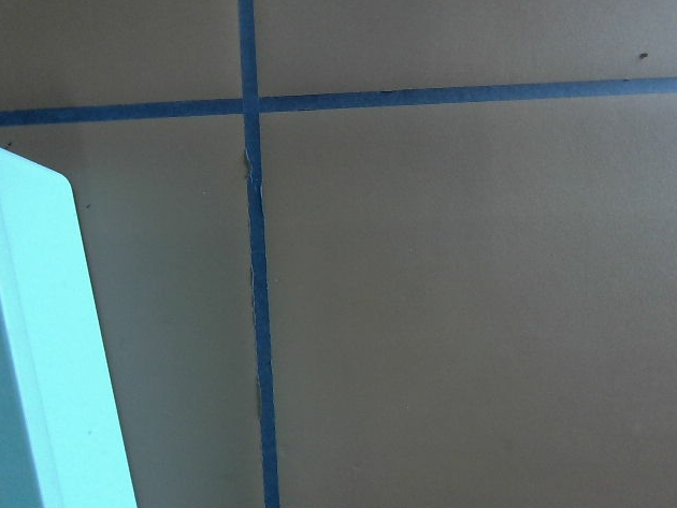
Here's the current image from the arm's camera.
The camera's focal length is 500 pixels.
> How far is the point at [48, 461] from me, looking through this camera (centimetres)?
Approximately 23 centimetres.
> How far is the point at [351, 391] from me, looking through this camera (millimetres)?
It's roughly 329 millimetres from the lens.
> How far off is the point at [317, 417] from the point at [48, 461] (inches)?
Estimated: 6 inches.
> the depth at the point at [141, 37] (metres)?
Around 0.32 metres.
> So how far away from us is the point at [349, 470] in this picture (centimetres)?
Around 33 centimetres.
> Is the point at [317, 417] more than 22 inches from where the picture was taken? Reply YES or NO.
NO
